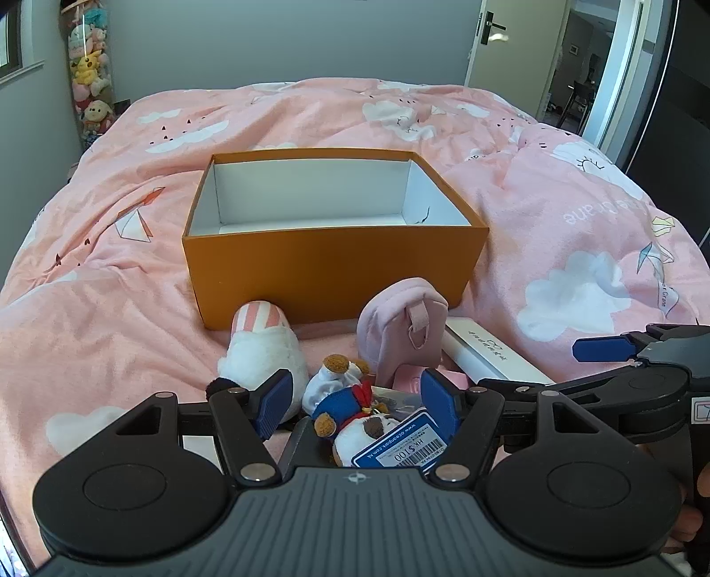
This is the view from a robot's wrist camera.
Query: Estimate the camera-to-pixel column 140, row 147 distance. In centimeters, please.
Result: 61.2 cm
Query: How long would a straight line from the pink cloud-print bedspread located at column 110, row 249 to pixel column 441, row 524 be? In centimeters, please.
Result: 46.0 cm
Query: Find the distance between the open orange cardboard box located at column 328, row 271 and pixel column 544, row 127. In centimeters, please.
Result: 64.3 cm
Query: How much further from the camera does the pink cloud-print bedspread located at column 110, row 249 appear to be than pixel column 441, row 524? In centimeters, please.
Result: 29.7 cm
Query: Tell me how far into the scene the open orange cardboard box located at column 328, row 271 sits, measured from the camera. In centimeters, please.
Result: 30.1 cm
